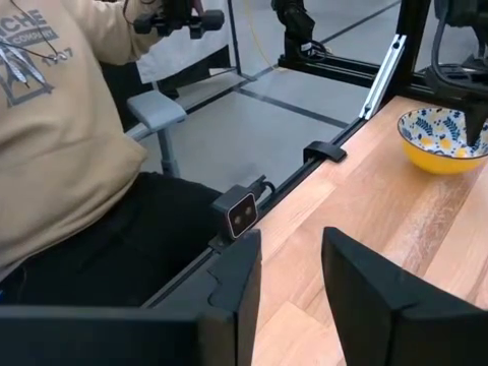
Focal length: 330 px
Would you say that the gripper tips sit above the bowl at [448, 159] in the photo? No.
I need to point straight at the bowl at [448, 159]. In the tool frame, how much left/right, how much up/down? Move 22.9 centimeters to the right and 5.8 centimeters down.
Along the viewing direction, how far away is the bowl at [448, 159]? I'd estimate 41.2 centimeters.
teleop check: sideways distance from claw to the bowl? 22.9 centimeters to the right, approximately.
